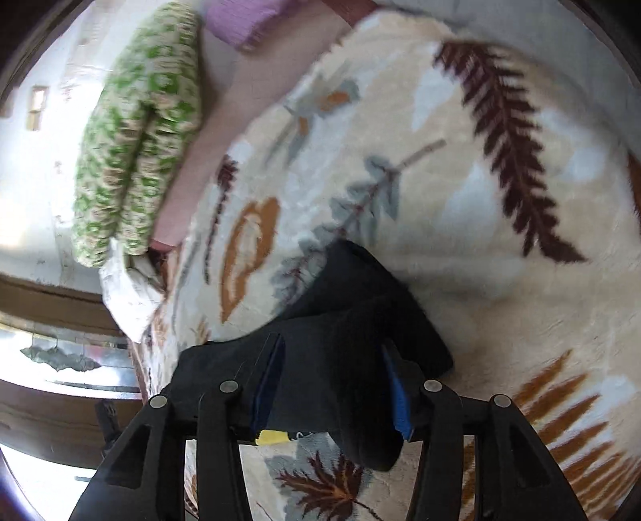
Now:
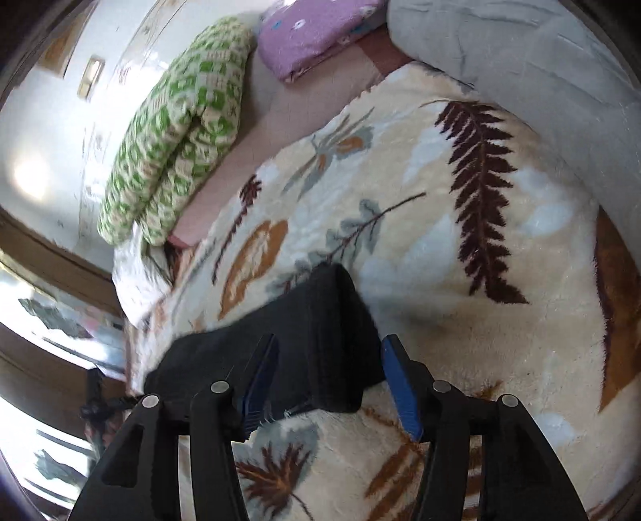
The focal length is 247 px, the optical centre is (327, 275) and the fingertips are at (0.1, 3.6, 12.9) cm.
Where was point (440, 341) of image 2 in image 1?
[500, 312]
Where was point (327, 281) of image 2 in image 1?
[350, 260]
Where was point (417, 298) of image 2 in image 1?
[464, 266]
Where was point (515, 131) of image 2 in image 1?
[526, 69]
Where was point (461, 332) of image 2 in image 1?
[523, 300]
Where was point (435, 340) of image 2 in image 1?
[494, 312]
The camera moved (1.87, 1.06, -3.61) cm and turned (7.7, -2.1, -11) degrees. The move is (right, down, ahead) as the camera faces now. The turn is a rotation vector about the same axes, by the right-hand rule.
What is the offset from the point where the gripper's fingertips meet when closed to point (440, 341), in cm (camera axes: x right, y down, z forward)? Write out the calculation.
Match in image 1: (500, 312)
Lens distortion: too large to triangulate
Depth by eye ≈ 12.7 cm
Right of the camera ≈ 6.4 cm
Down from the camera ≈ 3.7 cm
From the fingertips = (right, down, depth) − fingertips = (6.4, 3.7, 12.7) − (0.1, 3.6, 12.9) = (6.3, 0.1, -0.2) cm
Is that point where the fingertips would close? no
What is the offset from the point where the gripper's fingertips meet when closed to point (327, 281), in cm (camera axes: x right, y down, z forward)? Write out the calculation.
Match in image 1: (350, 260)
Lens distortion: small
Without the rotation = (350, 260) rotated by (-7.7, 2.1, 11) degrees = (358, 299)
Shift in x = 358 − 327 = 31 px
Pixels from centre = 358 − 327 = 31 px
Depth = (focal length × move right − pixels from centre × move ahead) ÷ shift = (247 × 1.87 − 31 × (-3.61)) ÷ 31 = (461.89 − (-111.91)) ÷ 31 = 573.8 ÷ 31 = 18.5 cm
Right of the camera = (x − centre x) × depth ÷ focal length = (327 − 327) × 18.5 ÷ 247 = 0.0 cm
Down from the camera = (y − centre y) × depth ÷ focal length = (281 − 275) × 18.5 ÷ 247 = 0.4 cm
From the fingertips = (right, down, depth) − fingertips = (0.0, 0.4, 18.5) − (0.1, 3.6, 12.9) = (-0.1, -3.2, 5.6) cm
Is that point where the fingertips would close? no
